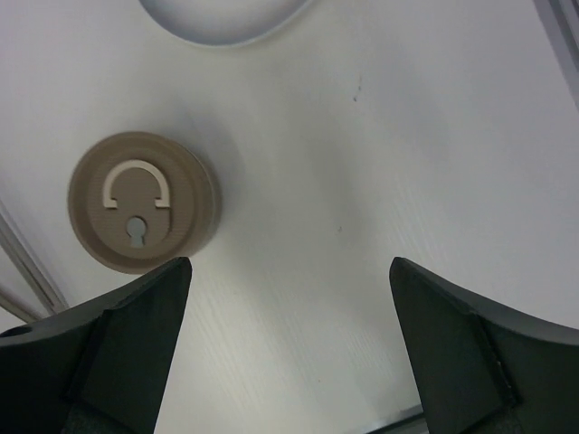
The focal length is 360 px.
What's the camera's distance to the lunch box near (143,203)? Answer: 281 mm
Distance, pixel (350,223) to the lunch box near (143,203)? Answer: 181 mm
If you measured from the camera, would pixel (350,223) or pixel (96,199) be closer? Answer: pixel (96,199)
Estimate the distance between the camera and pixel (530,276). Answer: 325 mm
What is the distance between the camera and pixel (417,70)? Answer: 322 mm
